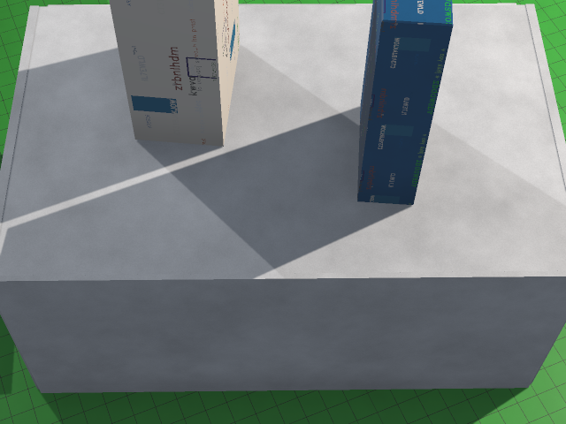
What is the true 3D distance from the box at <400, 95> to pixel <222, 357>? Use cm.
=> 25.6
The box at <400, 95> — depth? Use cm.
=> 55.0
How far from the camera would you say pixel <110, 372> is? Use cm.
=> 72.2
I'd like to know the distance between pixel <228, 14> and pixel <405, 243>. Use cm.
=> 18.9
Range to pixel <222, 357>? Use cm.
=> 70.4
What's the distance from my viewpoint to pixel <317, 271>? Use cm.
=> 61.2
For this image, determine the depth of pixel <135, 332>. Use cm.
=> 66.8
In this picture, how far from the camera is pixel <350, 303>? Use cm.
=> 63.8
